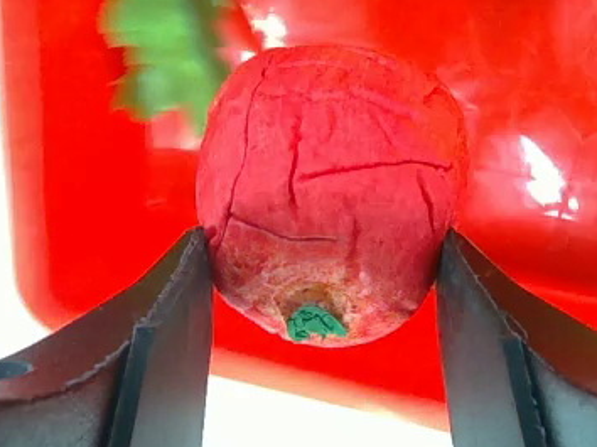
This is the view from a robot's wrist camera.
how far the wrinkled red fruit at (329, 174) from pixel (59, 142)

~0.126 m

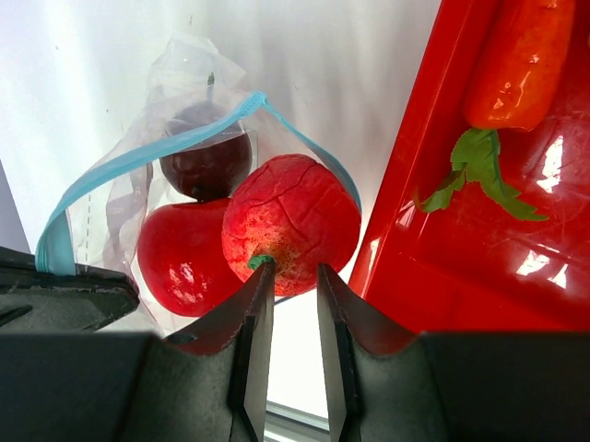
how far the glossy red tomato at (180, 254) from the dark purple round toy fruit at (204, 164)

~0.057 m

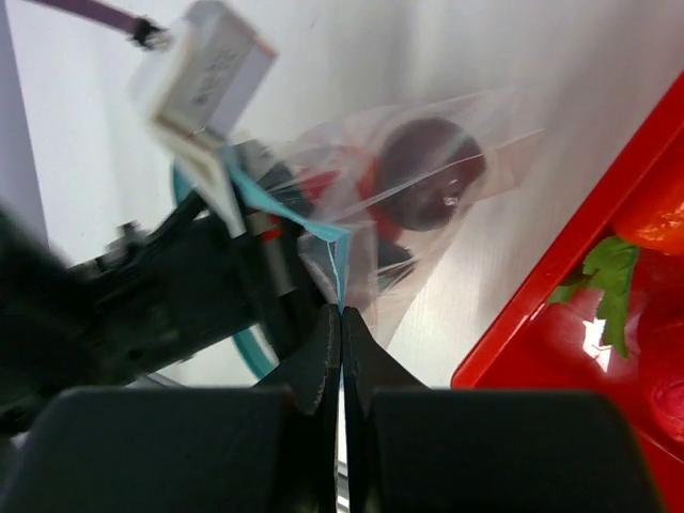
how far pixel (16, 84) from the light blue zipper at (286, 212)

~0.630 m

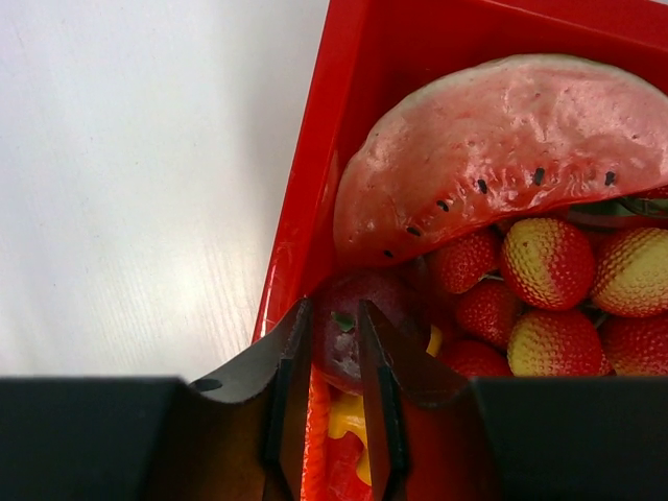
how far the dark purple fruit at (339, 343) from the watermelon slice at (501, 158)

~0.097 m

